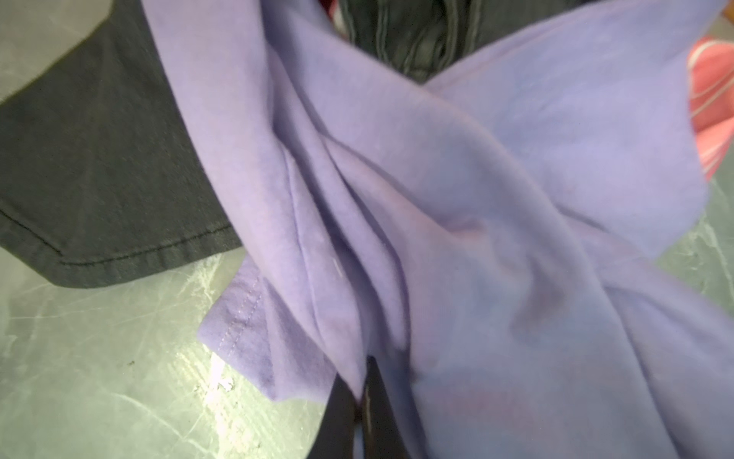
depth of pixel <467, 194> - 0.093 metres.
pixel <249, 36>/pixel <117, 105> closer to camera - Pixel <249, 36>.
pixel <621, 259> compared to pixel <270, 362>, nearer - Pixel <621, 259>.
pixel <464, 78> depth (from camera) - 0.082 metres.
